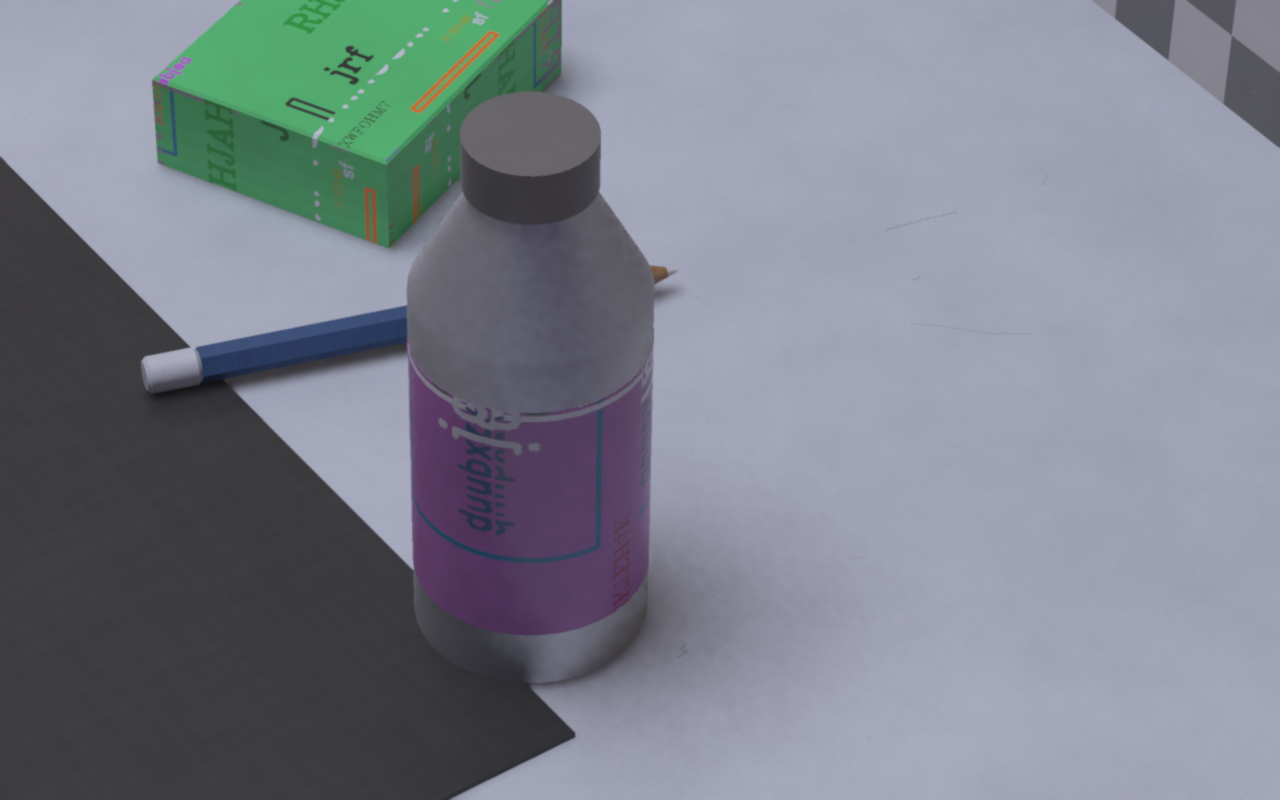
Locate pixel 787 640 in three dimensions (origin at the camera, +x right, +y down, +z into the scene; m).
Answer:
(0.034, 0.056, 1.022)

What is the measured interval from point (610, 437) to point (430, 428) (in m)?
0.040

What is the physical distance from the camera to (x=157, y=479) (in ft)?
3.476

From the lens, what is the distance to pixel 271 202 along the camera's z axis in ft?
3.748

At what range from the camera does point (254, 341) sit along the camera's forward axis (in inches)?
42.76

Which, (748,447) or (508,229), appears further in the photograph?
(748,447)

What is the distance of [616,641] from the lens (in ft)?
3.319

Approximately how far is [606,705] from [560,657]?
0.015 meters

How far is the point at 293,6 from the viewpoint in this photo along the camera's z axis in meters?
1.163

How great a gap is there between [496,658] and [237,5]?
238mm

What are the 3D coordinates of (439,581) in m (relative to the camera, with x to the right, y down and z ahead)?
(-0.045, 0.041, 1.000)

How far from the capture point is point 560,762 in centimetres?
99.1

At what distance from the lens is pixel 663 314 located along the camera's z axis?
1.113 m

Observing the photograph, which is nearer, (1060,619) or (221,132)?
(1060,619)

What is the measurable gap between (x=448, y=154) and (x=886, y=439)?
0.147 meters

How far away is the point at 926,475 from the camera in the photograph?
3.502 ft

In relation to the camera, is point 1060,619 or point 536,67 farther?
point 536,67
